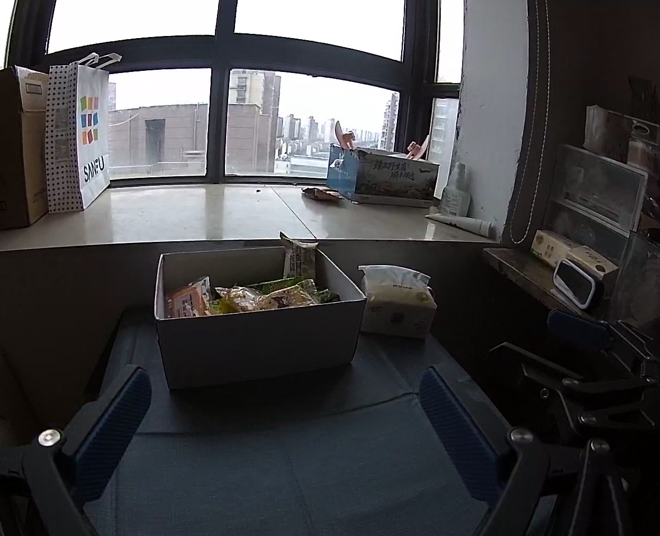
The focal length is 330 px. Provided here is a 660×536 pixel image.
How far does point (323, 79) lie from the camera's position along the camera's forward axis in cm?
103.0

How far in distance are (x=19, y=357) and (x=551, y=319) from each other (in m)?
0.955

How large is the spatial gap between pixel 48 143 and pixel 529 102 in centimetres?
124.3

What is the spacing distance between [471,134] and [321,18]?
65.3cm

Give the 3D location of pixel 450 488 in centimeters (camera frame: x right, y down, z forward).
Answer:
(15.6, 26.3, 30.9)

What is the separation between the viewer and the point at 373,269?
1.913 feet

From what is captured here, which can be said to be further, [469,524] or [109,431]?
[469,524]

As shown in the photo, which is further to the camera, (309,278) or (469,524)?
(309,278)

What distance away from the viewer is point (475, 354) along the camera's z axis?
39.15 inches

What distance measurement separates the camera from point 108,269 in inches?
19.83

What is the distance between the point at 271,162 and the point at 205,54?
1.509 feet

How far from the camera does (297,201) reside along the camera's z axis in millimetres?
900

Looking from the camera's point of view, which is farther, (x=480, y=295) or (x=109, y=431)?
(x=480, y=295)

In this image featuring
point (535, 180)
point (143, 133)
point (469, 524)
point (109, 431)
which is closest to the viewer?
point (109, 431)

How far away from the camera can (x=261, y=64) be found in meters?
0.913

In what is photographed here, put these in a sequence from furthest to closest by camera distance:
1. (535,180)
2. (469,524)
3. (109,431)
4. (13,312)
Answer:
1. (535,180)
2. (13,312)
3. (469,524)
4. (109,431)

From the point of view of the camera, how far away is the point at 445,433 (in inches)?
3.77

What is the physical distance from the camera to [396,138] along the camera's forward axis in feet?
3.991

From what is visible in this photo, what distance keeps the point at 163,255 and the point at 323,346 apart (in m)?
0.309

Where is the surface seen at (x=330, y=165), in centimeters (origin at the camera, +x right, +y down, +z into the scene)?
(0.7, -33.3, 102.8)

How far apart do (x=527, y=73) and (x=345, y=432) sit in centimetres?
93.0

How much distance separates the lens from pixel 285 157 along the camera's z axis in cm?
112.1

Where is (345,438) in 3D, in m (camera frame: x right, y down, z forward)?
(0.025, 0.215, 0.373)
